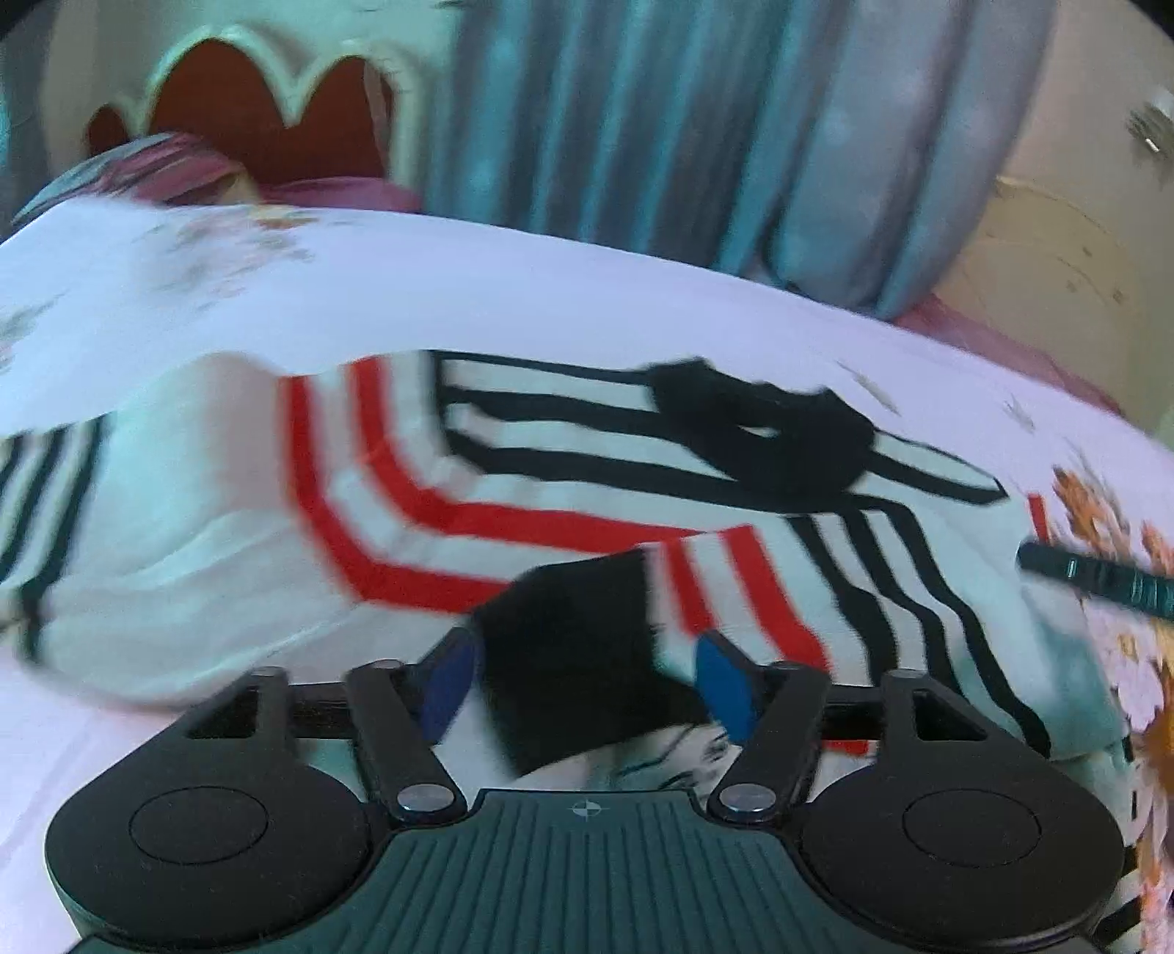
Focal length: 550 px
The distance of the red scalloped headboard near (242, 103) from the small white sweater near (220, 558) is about 68.4 inches.
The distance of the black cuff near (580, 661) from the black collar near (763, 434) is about 7.1 inches.
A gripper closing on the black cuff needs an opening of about 2.4 inches.
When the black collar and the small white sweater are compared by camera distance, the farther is the black collar.
